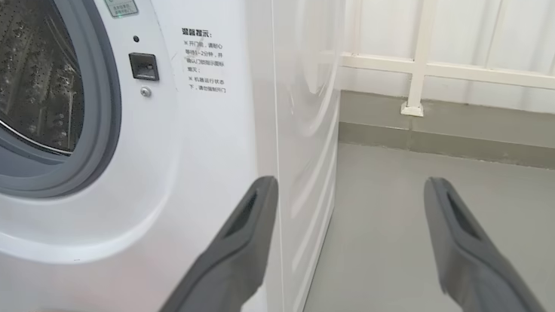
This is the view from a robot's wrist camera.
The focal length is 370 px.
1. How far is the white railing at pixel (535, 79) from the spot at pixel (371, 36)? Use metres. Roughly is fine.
0.55 m
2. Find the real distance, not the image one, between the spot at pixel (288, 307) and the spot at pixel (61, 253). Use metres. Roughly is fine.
0.29 m
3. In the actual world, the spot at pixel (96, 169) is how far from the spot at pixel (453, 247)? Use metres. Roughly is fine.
0.40 m
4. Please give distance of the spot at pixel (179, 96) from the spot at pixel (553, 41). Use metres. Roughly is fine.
1.24 m
